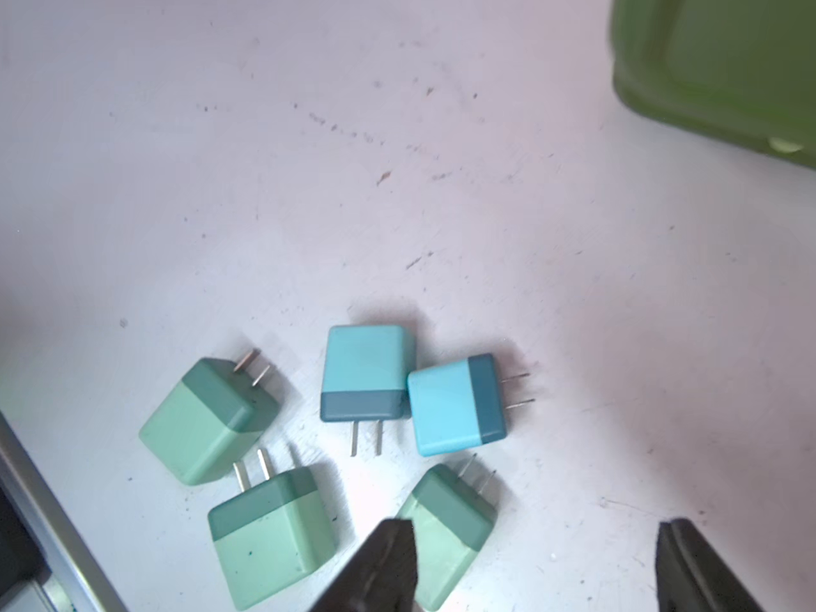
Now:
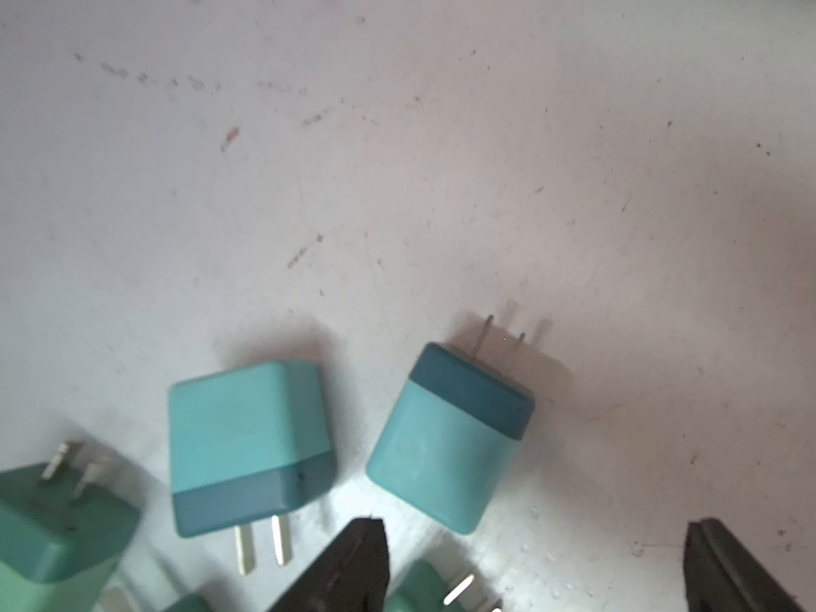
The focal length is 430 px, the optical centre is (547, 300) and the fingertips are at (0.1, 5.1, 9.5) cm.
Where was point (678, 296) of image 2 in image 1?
[658, 341]
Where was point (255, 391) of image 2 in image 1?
[385, 340]
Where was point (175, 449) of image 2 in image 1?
[328, 364]
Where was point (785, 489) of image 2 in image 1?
[709, 484]
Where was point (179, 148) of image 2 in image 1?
[349, 177]
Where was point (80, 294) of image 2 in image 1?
[268, 258]
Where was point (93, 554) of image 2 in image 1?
[255, 423]
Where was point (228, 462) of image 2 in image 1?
[360, 380]
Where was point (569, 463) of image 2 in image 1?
[567, 435]
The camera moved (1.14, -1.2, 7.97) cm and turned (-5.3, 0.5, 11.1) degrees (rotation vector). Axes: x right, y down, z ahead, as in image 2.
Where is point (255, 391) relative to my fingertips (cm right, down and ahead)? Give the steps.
In image 1: (385, 340)
Lens distortion: small
With the camera's turn undone = (385, 340) rotated by (5.3, -0.5, -11.1) degrees = (389, 331)
Disparity in x = 389 - 255 = 134 px
Pixels from centre = 389 - 547 = -158 px
Depth = (focal length · move right - pixels from centre · move ahead) / disparity = (430 · 1.14 - (-158) · 7.97) / 134 = (490.2 - (-1259.26)) / 134 = 1749.46 / 134 = 13.1 cm
Right of the camera ≈ -8.9 cm
Down from the camera ≈ 2.6 cm
Offset = (right, down, depth) - fingertips = (-8.9, 2.6, 13.1) - (0.1, 5.1, 9.5) = (-9.0, -2.5, 3.6) cm
Is that point where the fingertips would close? no
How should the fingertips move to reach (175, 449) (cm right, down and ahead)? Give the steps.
In image 1: (328, 364)
Lens distortion: small
With the camera's turn undone = (328, 364) rotated by (5.3, -0.5, -11.1) degrees = (339, 365)
Disparity in x = 339 - 175 = 164 px
Pixels from centre = 339 - 547 = -208 px
Depth = (focal length · move right - pixels from centre · move ahead) / disparity = (430 · 1.14 - (-208) · 7.97) / 164 = (490.2 - (-1657.76)) / 164 = 2147.96 / 164 = 13.1 cm
Right of the camera ≈ -11.4 cm
Down from the camera ≈ 4.2 cm
Offset = (right, down, depth) - fingertips = (-11.4, 4.2, 13.1) - (0.1, 5.1, 9.5) = (-11.5, -0.9, 3.6) cm
Is that point where the fingertips would close? no
